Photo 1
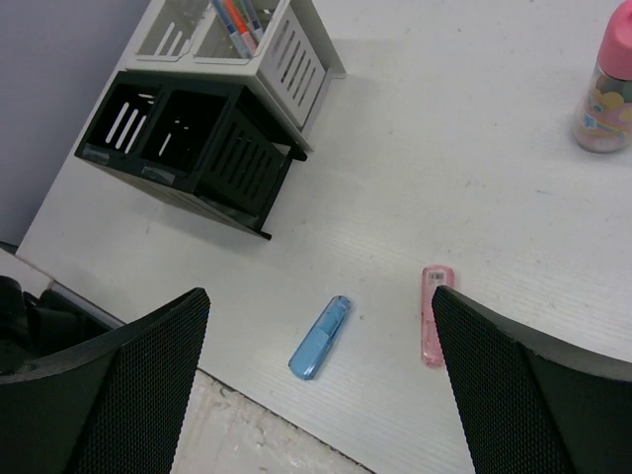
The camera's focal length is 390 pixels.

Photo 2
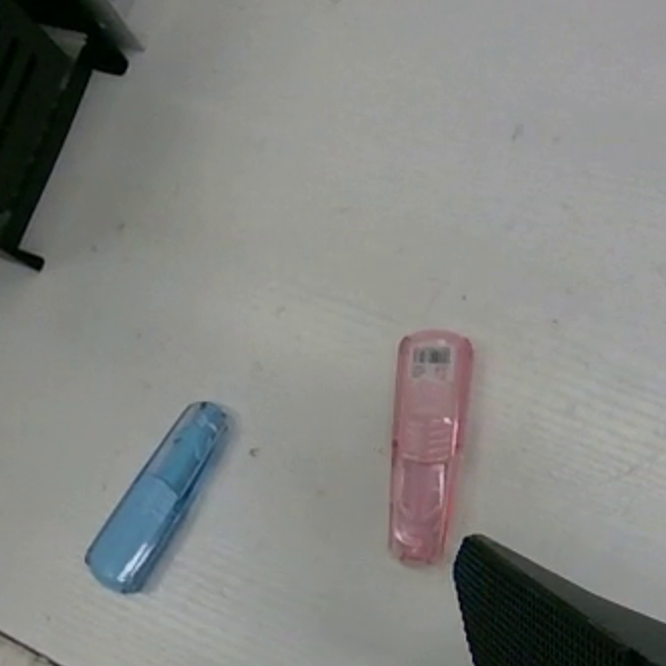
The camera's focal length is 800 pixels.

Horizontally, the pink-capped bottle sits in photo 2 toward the right.
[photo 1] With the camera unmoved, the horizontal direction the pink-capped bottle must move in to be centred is left.
